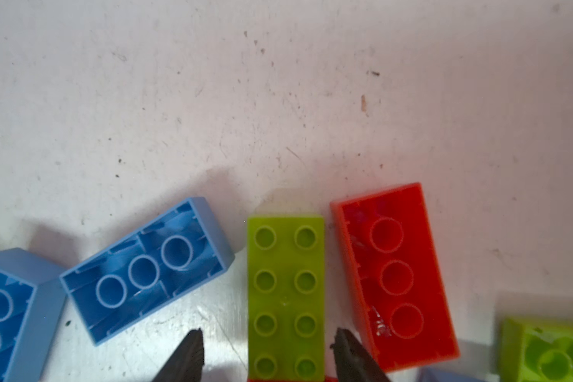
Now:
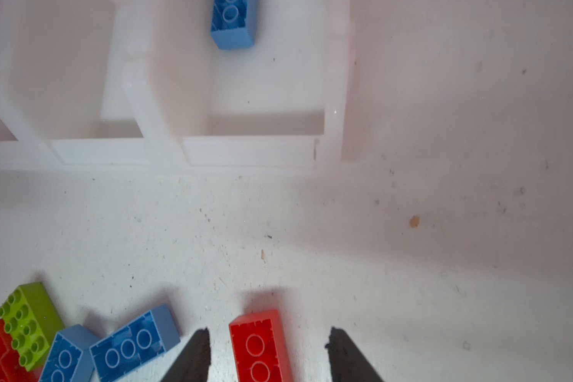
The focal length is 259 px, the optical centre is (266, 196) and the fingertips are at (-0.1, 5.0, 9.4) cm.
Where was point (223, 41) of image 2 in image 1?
out of view
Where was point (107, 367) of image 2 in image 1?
[102, 307]
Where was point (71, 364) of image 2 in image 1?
[14, 313]
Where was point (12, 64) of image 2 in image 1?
out of view
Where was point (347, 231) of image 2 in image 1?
[509, 56]
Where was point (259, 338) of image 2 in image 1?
[394, 222]
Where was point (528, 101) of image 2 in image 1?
out of view
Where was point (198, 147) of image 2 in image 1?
out of view
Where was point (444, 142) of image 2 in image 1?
out of view
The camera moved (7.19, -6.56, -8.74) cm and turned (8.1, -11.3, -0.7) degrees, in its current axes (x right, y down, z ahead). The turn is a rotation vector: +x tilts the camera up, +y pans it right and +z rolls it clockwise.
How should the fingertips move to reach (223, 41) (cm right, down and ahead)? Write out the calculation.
Same point in image 1: out of view, so can't triangulate
Depth by eye ~ 21.0 cm
Right of the camera ~ -3.4 cm
Down from the camera ~ -11.8 cm
From the fingertips = (right, down, depth) - fingertips = (-3.4, -11.8, 21.0) - (-0.1, 5.0, 9.4) = (-3.3, -16.8, 11.6) cm
Between the fingers? no
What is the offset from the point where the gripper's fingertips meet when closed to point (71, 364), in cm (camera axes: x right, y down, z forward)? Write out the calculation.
Same point in image 1: (14, 313)
Lens distortion: small, but non-square pixels can throw off triangulation
Depth by eye ~ 21.1 cm
Right of the camera ~ -15.8 cm
Down from the camera ~ 12.9 cm
From the fingertips = (right, down, depth) - fingertips = (-15.8, 12.9, 21.1) - (-0.1, 5.0, 9.4) = (-15.7, 7.9, 11.7) cm
Between the fingers? no
